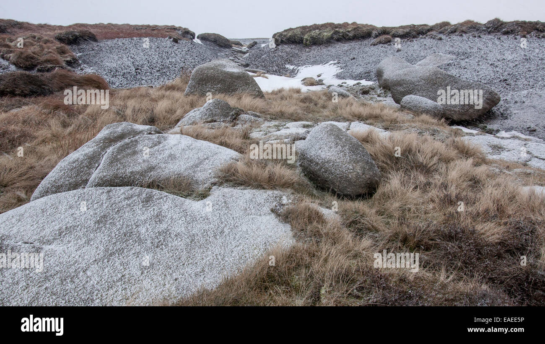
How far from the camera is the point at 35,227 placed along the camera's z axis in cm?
224

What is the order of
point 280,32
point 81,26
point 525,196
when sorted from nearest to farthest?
1. point 525,196
2. point 81,26
3. point 280,32

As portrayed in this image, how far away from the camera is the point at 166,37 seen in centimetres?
2452

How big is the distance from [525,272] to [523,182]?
2.66 metres

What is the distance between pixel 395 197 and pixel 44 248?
3.52 metres

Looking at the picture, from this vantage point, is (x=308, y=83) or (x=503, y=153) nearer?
(x=503, y=153)

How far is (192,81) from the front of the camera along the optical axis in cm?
958

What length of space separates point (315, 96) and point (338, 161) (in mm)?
7614

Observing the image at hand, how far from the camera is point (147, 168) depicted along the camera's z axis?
3365mm

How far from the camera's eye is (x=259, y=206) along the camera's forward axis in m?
2.89

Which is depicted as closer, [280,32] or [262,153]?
[262,153]

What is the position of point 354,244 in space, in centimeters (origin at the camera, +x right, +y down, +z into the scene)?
(73, 65, 233)

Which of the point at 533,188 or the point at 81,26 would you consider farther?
the point at 81,26

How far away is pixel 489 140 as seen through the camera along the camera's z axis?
621 centimetres

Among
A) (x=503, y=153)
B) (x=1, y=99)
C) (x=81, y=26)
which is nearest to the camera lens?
(x=503, y=153)

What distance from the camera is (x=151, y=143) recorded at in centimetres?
383

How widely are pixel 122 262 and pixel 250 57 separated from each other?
25.7 metres

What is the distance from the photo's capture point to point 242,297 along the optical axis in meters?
1.74

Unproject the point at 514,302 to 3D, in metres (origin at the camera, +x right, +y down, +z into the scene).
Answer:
(1.62, 0.87, 1.75)

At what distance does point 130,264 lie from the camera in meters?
1.98

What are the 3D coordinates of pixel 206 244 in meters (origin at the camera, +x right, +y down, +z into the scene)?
(-0.57, 0.63, 2.27)

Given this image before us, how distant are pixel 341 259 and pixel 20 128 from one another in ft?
22.9

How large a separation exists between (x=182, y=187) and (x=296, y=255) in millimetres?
1706
